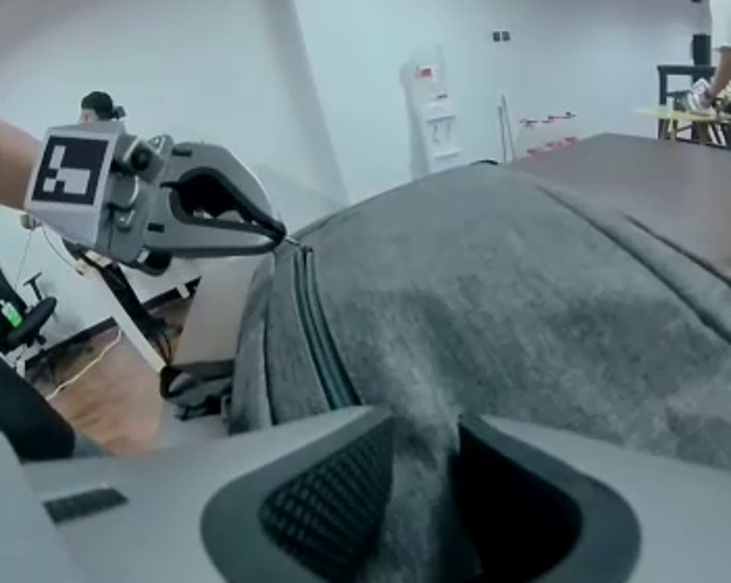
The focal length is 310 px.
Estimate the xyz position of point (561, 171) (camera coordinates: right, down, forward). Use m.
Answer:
(0.411, -0.252, 0.549)

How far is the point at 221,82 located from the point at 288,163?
75.9 centimetres

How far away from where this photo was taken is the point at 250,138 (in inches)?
83.41

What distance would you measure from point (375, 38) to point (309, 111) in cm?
73.7

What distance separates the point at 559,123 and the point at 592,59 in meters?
0.997

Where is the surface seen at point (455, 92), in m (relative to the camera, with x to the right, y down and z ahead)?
(0.720, -1.709, 2.285)

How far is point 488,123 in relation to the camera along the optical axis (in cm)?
246.5

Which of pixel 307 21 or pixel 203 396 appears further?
pixel 307 21

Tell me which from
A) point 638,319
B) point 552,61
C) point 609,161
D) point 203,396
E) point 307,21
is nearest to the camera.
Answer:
point 638,319

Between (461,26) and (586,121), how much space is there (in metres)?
1.847

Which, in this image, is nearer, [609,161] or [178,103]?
[609,161]

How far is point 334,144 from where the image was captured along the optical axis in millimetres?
2166

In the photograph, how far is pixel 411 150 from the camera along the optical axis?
246.2 centimetres

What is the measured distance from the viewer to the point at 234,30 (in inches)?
67.54

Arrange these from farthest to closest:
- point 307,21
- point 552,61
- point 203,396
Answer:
1. point 552,61
2. point 307,21
3. point 203,396

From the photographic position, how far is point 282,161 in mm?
2253

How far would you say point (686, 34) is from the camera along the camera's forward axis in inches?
85.00

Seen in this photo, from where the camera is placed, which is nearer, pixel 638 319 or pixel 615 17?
pixel 638 319

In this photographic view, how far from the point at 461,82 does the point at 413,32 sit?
1.949ft

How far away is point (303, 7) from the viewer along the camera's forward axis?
1573 millimetres

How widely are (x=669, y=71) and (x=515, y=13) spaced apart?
149.6cm

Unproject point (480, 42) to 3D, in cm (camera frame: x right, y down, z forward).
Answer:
(92.2, -217.0, 209.9)

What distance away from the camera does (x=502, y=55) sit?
7.144ft
